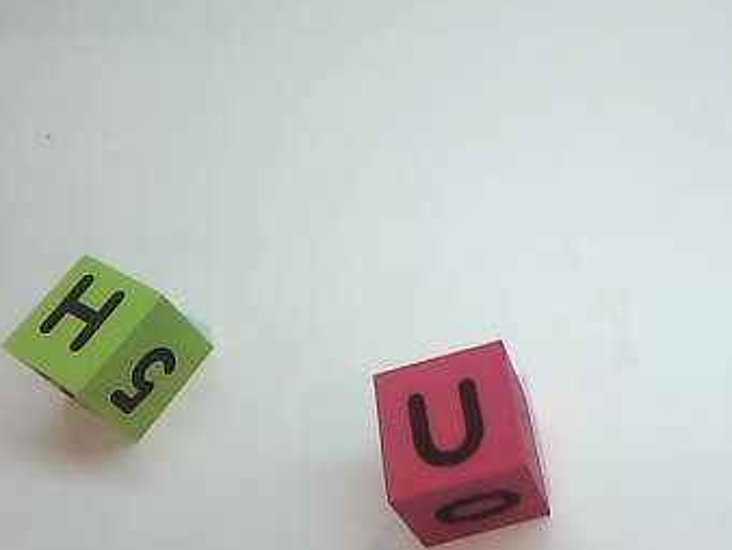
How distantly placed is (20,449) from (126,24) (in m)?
0.28

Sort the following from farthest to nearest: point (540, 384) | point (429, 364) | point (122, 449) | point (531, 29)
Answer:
1. point (531, 29)
2. point (122, 449)
3. point (540, 384)
4. point (429, 364)

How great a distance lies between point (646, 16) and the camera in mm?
498

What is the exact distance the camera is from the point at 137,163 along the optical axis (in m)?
0.56

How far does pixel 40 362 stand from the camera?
43.0 cm

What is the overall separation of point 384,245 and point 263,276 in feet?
0.20

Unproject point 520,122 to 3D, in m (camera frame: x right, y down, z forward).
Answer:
(0.077, -0.077, 0.486)

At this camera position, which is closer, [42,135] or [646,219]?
[646,219]

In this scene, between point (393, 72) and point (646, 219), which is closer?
point (646, 219)

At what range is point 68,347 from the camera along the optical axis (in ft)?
1.41

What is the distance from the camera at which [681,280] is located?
1.345ft

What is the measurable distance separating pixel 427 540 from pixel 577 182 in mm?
179

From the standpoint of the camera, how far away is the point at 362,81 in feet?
1.76

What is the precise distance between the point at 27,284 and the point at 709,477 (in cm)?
35.0

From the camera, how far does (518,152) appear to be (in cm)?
47.6

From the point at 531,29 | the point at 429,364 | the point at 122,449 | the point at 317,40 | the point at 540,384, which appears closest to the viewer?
the point at 429,364

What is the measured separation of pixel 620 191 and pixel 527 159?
0.168 feet

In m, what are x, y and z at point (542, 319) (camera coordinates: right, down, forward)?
(0.076, 0.020, 0.422)

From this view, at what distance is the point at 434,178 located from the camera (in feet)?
1.59

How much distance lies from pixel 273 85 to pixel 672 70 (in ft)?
0.72

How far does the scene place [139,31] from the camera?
623 millimetres

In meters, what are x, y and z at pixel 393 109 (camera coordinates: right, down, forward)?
(0.014, -0.088, 0.519)

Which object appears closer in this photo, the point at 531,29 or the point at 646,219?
the point at 646,219
